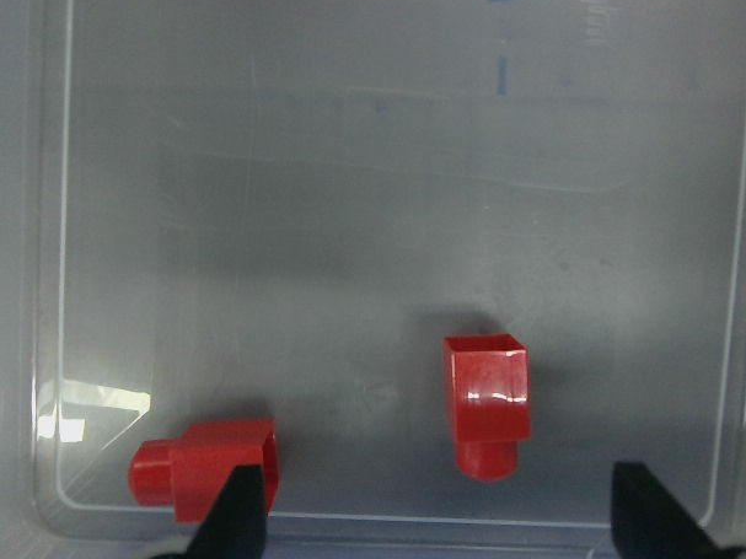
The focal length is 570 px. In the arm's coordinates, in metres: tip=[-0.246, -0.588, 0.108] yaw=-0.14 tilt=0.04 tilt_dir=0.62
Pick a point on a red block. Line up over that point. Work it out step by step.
Red block: at (487, 367)
Going straight down, the gripper lands at: (417, 373)
Offset right in the image ≈ 0.026 m
Offset up in the image ≈ 0.011 m
Image right, in the arm's axes = (cos(yaw), sin(yaw)) = (cos(-0.14), sin(-0.14)) = (0.990, -0.140)
Image up, in the arm's axes = (-sin(yaw), cos(yaw)) = (0.140, 0.990)
Move = offset right × image right + offset up × image up = 0.026 × (0.990, -0.140) + 0.011 × (0.140, 0.990) = (0.027, 0.007) m
New position = tip + move = (-0.246, -0.588) + (0.027, 0.007) = (-0.219, -0.581) m
Length of the move = √(0.027² + 0.007²) = 0.028 m
Already lined up (within 0.02 m)? 0.028 ≥ 0.02, so no
